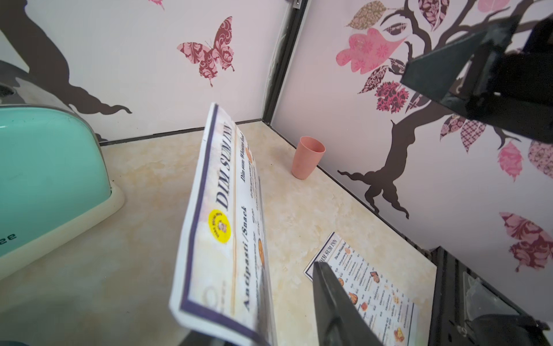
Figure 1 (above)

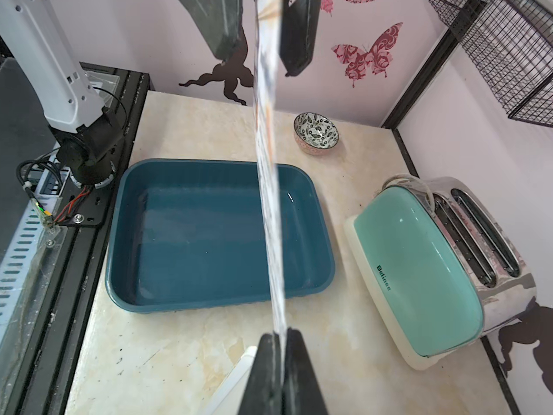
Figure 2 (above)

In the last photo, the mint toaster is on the right.
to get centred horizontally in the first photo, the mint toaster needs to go right.
